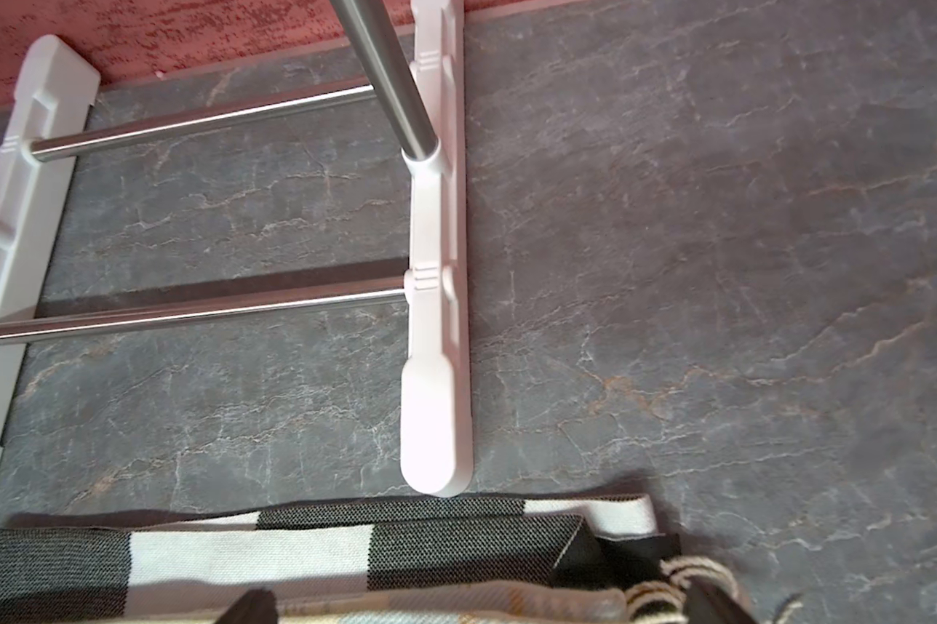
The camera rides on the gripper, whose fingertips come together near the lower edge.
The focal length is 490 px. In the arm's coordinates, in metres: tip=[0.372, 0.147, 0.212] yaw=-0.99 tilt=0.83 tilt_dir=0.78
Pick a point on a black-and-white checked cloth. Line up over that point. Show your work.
Black-and-white checked cloth: pixel (449, 545)
Where the gripper would land: (550, 561)
Offset right in the image ≈ -0.057 m
Offset up in the image ≈ 0.006 m
Image right, in the arm's axes = (cos(yaw), sin(yaw)) = (cos(-0.99), sin(-0.99)) = (0.549, -0.836)
Image up, in the arm's axes = (-sin(yaw), cos(yaw)) = (0.836, 0.549)
Move = offset right · image right + offset up · image up = -0.057 · (0.549, -0.836) + 0.006 · (0.836, 0.549) = (-0.026, 0.051) m
Target = tip + move = (0.372, 0.147) + (-0.026, 0.051) = (0.346, 0.198) m
Distance to move = √((-0.026)² + 0.051²) = 0.057 m
Lined up before the move (within 0.02 m)? 0.057 ≥ 0.02, so no
